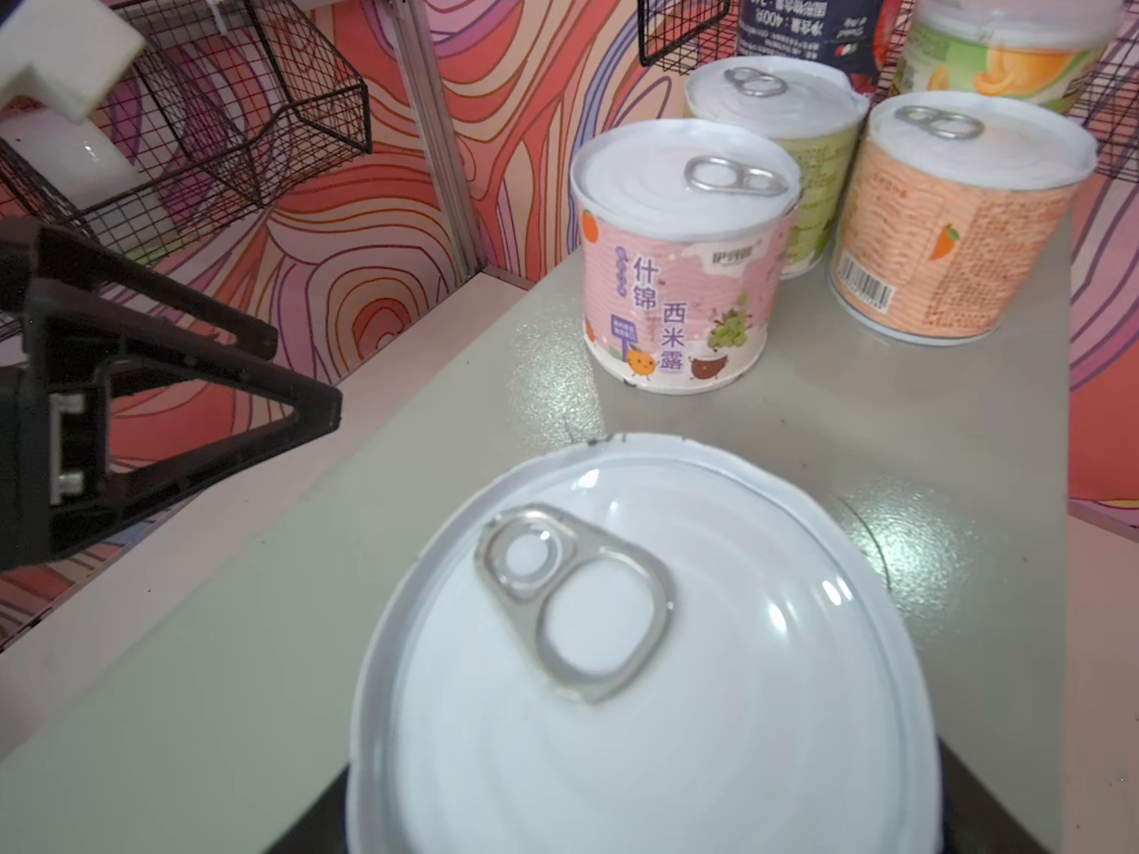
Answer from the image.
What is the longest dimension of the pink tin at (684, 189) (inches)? 3.7 inches
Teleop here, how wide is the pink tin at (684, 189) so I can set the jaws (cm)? 6.5 centimetres
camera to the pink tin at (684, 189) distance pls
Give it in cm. 16.1 centimetres
